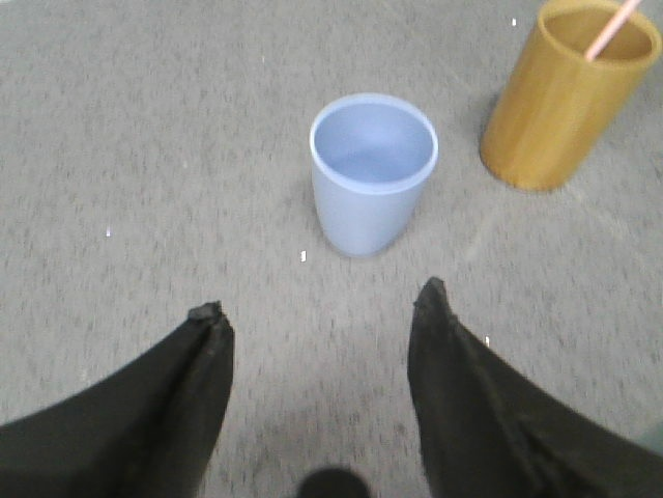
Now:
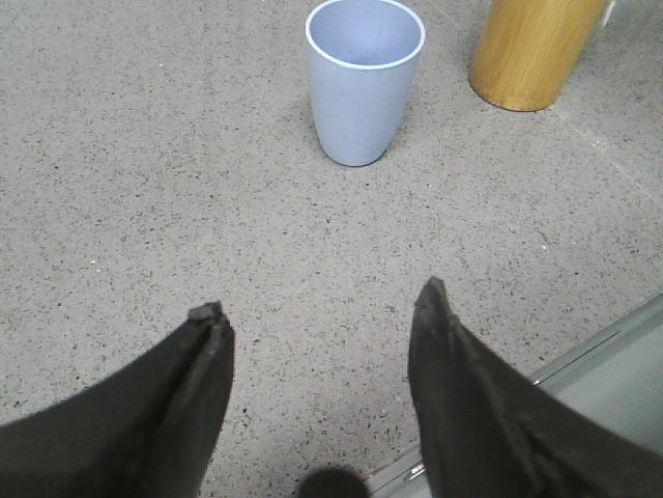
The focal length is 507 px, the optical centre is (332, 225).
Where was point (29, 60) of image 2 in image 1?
[16, 134]
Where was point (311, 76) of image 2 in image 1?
[315, 180]
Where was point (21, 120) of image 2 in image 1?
[7, 207]
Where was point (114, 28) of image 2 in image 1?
[106, 94]
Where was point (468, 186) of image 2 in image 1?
[481, 281]
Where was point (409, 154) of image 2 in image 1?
[418, 243]
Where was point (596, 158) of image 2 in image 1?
[615, 246]
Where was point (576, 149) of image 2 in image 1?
[594, 236]
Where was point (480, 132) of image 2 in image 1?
[492, 216]
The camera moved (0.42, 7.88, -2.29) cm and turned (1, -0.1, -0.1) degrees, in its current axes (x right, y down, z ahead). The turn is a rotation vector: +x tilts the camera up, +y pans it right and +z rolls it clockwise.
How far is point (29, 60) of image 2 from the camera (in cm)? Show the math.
Match in image 1: (16, 134)
Lens distortion: small
With the camera's turn undone = (16, 134) rotated by (-1, 0.1, 0.1) degrees = (18, 143)
Parallax in y = 143 − 60 = 83 px
Pixels from centre = 143 − 225 = -82 px
Depth = (focal length × move down − pixels from centre × move ahead) ÷ parallax = (507 × 7.88 − (-82) × (-2.29)) ÷ 83 = (3995.16 − 187.78) ÷ 83 = 3807.38 ÷ 83 = 45.9 cm
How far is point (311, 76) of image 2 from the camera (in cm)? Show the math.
Match in image 1: (315, 180)
Lens distortion: small
With the camera's turn undone = (315, 180) rotated by (-1, 0.1, 0.1) degrees = (316, 189)
Parallax in y = 189 − 76 = 113 px
Pixels from centre = 189 − 225 = -36 px
Depth = (focal length × move down − pixels from centre × move ahead) ÷ parallax = (507 × 7.88 − (-36) × (-2.29)) ÷ 113 = (3995.16 − 82.44) ÷ 113 = 3912.72 ÷ 113 = 34.6 cm
